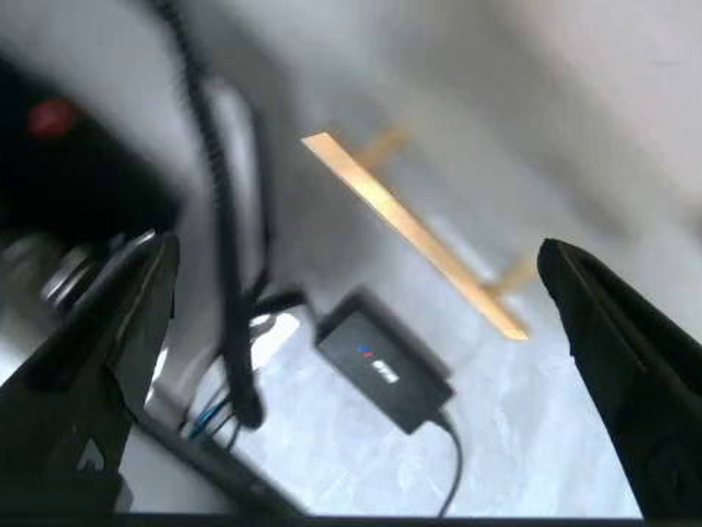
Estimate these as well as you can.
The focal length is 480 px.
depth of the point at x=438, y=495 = 77.1cm
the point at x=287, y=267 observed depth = 68.3cm
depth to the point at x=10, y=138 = 42.1cm
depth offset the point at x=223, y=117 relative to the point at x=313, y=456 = -34.5cm
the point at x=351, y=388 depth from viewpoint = 72.2cm
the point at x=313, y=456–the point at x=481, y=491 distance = 27.0cm
